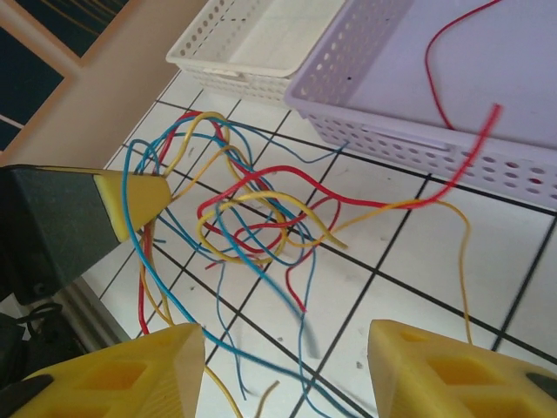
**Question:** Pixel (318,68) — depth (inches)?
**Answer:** 13.7 in.

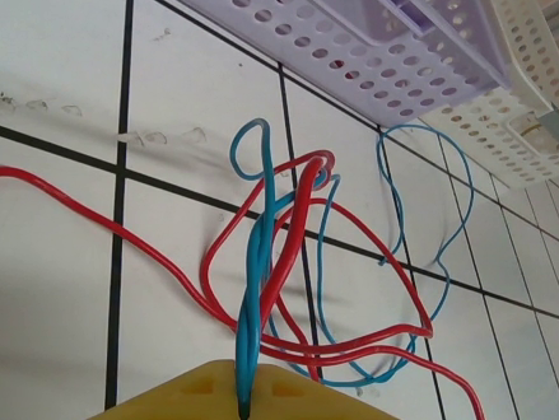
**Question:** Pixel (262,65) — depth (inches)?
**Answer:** 11.0 in.

